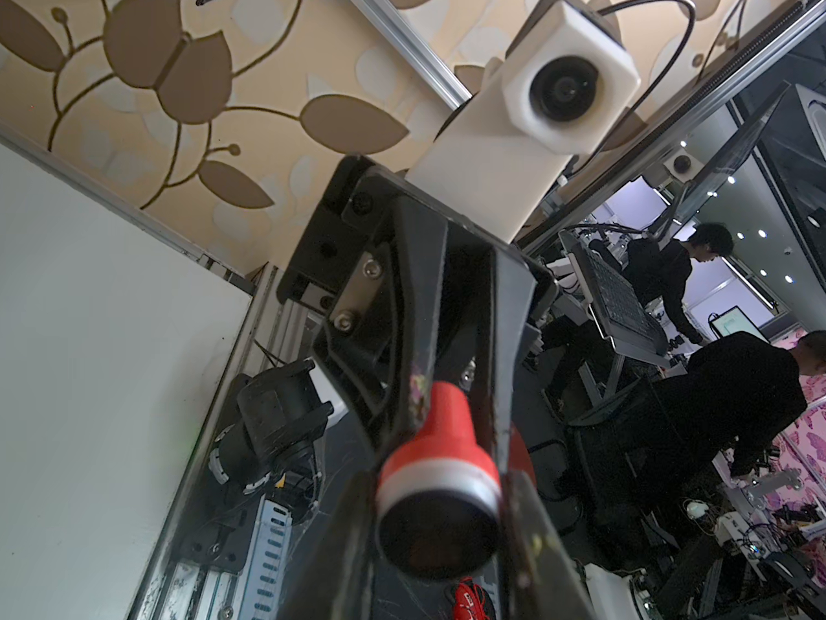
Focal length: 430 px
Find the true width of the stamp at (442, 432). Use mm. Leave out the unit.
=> 24
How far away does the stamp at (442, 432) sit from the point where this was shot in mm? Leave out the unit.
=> 91
